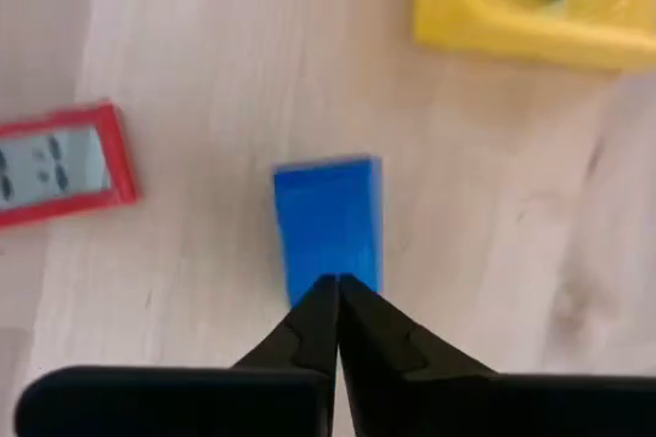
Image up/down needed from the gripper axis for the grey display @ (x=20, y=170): up
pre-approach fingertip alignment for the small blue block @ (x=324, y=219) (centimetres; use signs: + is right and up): (+0.0, +0.7)
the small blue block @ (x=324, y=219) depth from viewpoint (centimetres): 14.4
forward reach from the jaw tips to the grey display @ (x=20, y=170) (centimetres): 2.9
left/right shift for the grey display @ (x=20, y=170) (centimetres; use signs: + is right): -10.1
